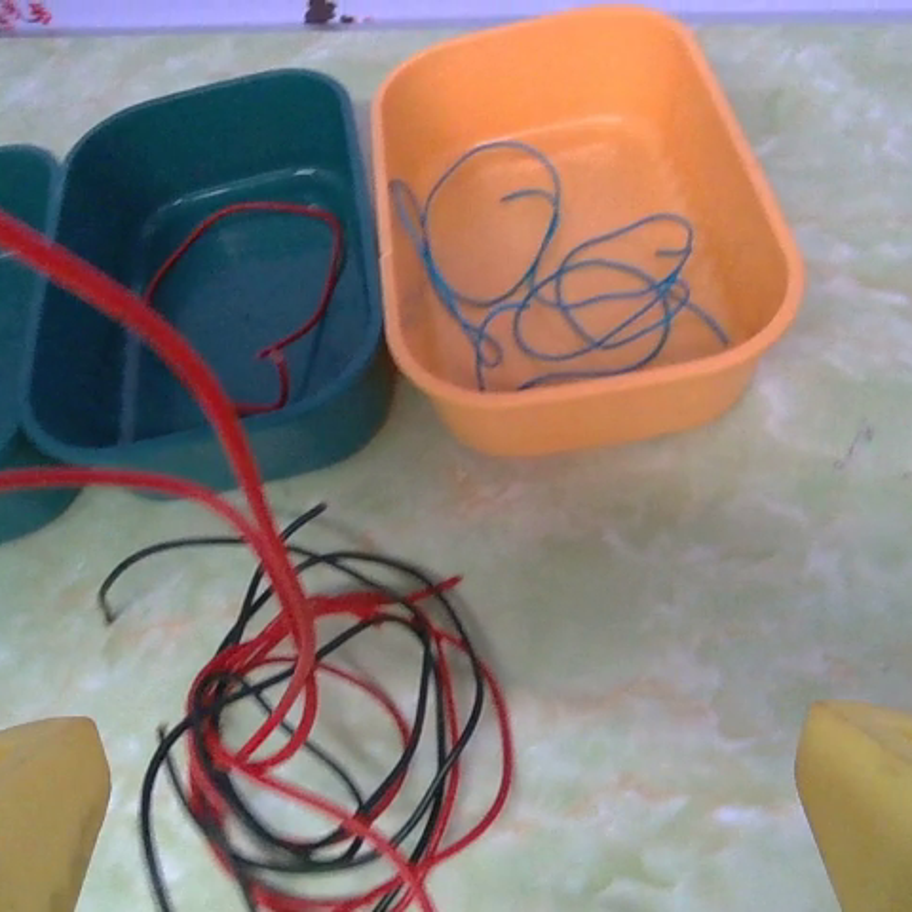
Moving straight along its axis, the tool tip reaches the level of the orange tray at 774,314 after 205 mm.
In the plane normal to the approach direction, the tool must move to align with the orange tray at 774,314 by 125 mm right and 5 mm up.
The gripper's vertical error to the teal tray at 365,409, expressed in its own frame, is 45 mm down.
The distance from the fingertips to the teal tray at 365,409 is 241 mm.
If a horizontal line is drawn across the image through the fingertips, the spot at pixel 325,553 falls above it.
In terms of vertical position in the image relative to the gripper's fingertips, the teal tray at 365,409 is further up.
